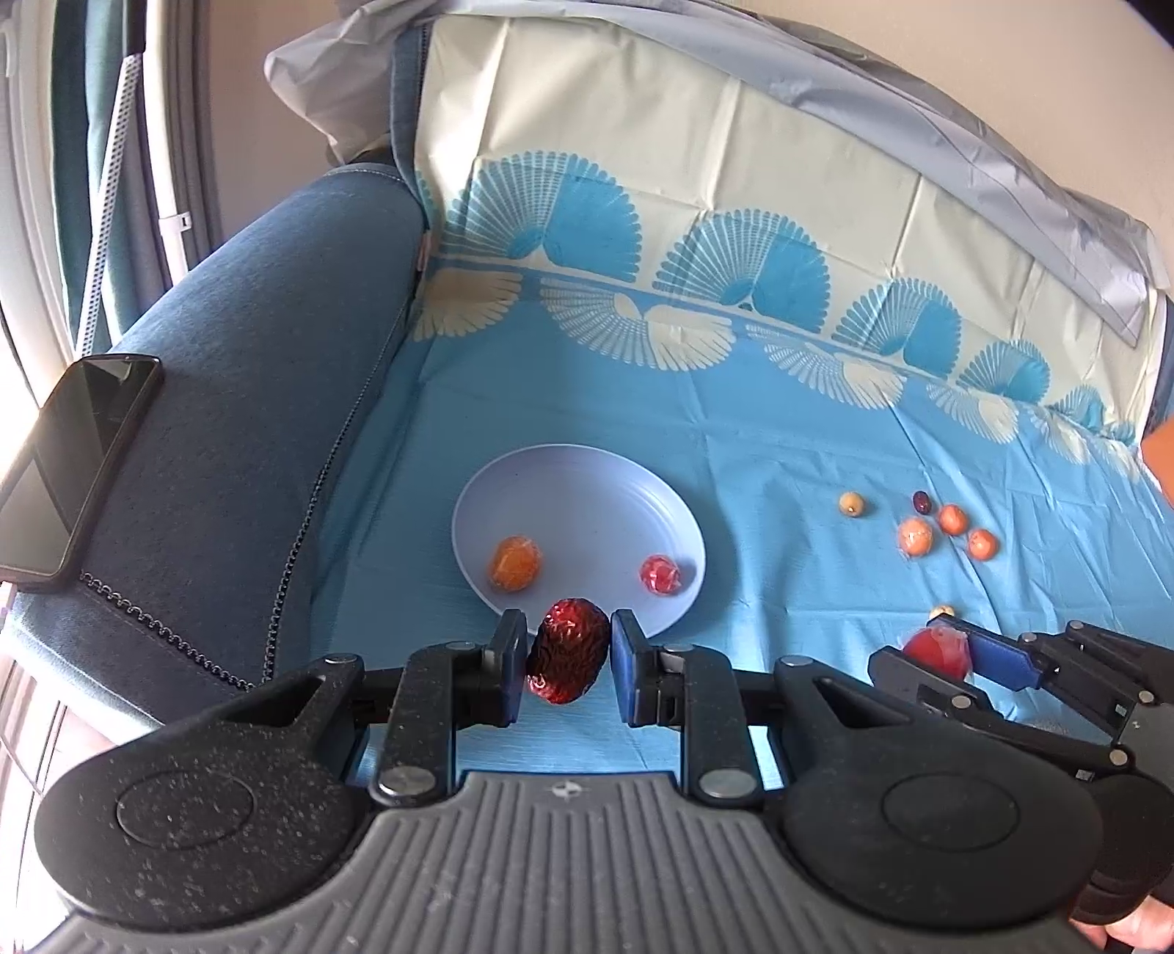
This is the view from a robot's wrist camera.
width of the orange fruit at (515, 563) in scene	0.035 meters.
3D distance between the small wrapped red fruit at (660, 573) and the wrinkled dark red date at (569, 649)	0.271 meters.
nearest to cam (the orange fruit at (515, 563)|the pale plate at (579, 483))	The orange fruit.
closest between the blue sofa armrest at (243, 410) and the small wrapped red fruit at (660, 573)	The blue sofa armrest.
